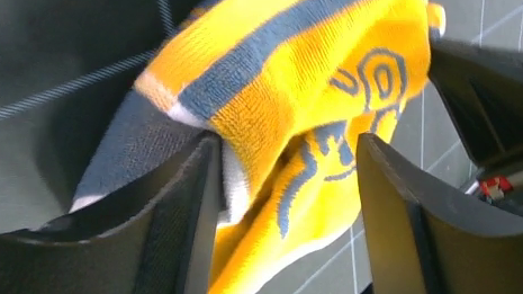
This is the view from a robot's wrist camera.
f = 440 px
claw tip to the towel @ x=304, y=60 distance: 28 millimeters
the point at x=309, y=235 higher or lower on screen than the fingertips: lower
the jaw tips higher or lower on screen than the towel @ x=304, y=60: lower
